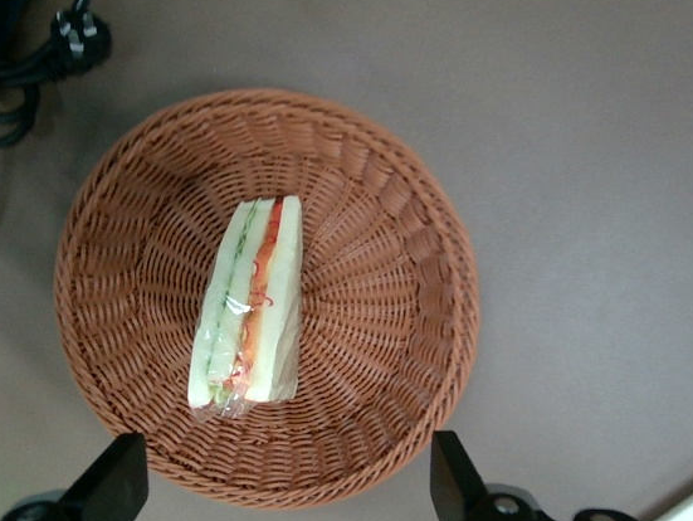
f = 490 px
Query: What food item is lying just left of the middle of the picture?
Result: Sandwich
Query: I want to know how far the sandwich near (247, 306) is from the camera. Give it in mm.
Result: roughly 292mm
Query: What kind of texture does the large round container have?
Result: Woven, wicker-like texture
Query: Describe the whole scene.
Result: A wrapped sandwich with white bread and green and orange-red fillings lies in a round brown wicker basket on a plain grey surface. Black gripper fingers show at the bottom edge, and a black cable is in the upper left corner.
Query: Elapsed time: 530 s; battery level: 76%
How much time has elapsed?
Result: The elapsed time is 530 seconds.
